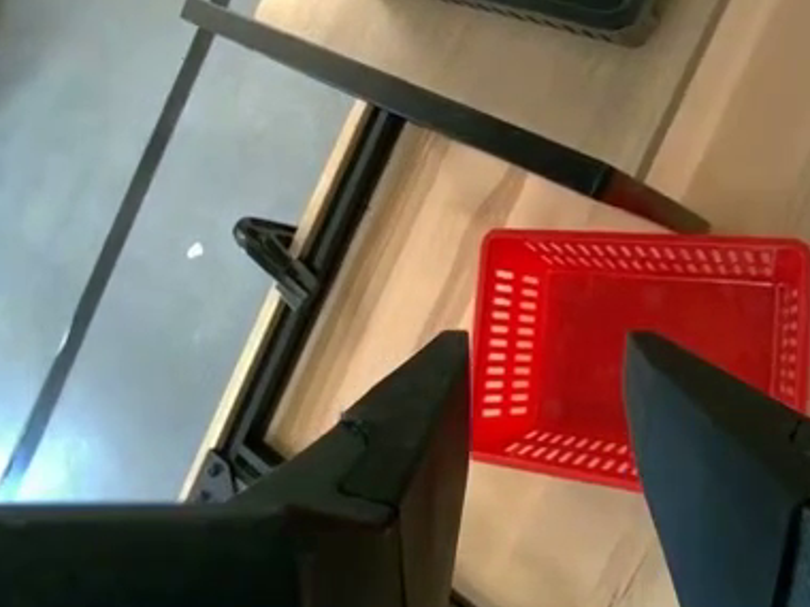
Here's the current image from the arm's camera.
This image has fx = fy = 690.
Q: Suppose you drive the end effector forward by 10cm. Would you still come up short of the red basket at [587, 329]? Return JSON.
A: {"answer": true}
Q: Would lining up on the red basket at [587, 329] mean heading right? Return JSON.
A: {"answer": true}
